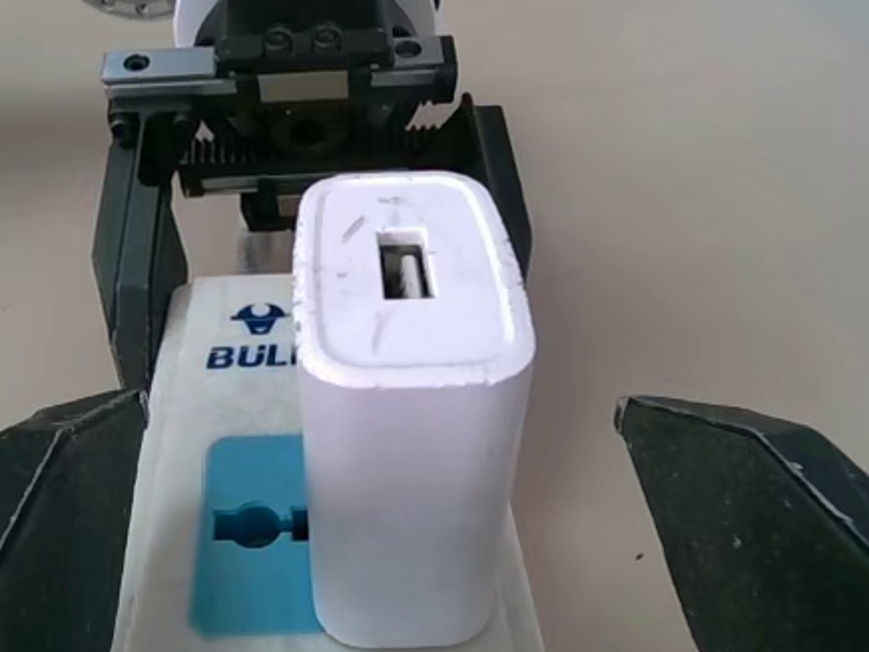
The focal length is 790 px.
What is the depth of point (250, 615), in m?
0.103
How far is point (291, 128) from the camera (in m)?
0.189
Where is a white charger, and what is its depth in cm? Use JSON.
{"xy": [411, 403], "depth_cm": 8.6}
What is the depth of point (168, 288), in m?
0.177
